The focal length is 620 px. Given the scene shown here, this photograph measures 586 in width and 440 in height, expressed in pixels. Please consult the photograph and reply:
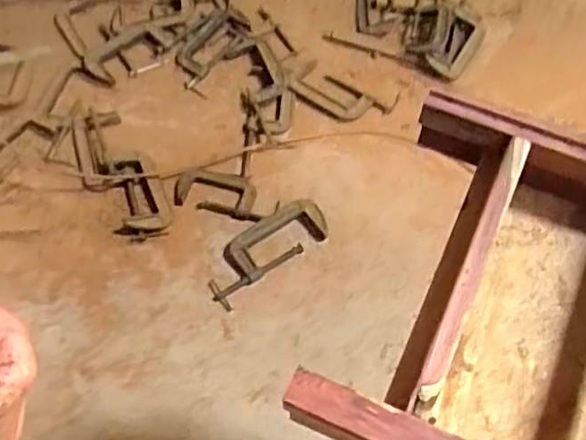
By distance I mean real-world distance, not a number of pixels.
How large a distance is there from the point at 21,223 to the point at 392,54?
0.98 metres

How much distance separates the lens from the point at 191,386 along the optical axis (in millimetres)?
1240

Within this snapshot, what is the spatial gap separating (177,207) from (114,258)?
0.600 feet

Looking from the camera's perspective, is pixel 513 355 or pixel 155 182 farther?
pixel 155 182

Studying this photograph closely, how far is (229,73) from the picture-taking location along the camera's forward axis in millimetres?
1645

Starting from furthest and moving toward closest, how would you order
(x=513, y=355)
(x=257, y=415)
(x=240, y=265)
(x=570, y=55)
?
(x=570, y=55), (x=240, y=265), (x=257, y=415), (x=513, y=355)

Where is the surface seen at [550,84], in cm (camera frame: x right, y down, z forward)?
(65.1, -33.8, 161.6)

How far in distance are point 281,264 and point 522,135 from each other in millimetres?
855

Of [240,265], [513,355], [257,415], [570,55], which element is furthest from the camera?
[570,55]

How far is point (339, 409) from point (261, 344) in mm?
843

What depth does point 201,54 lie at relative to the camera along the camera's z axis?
168.0cm

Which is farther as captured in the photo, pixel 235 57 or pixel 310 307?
pixel 235 57

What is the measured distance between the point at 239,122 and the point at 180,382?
2.143ft

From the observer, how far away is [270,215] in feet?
4.67

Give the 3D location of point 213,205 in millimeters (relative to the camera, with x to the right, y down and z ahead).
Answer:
(-185, -33, 1442)

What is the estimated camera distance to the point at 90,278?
1.37 metres

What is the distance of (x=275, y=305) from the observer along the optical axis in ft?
4.35

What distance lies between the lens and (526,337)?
1.765 feet

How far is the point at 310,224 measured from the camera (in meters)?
1.40

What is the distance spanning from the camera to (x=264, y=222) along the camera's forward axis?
1412 millimetres

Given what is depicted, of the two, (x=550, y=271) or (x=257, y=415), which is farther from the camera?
(x=257, y=415)

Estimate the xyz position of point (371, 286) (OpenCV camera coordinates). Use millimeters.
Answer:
(168, 145, 1331)

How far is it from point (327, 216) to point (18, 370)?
115.3 cm
